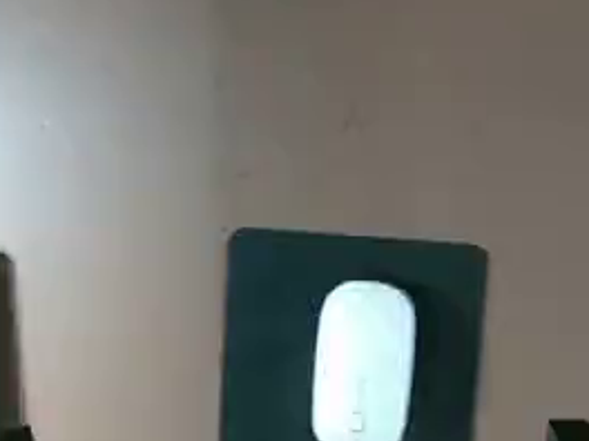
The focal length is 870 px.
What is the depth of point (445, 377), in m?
0.550
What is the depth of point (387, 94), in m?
0.530
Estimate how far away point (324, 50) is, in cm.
52.9
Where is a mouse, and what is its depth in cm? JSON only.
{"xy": [367, 344], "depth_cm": 52.6}
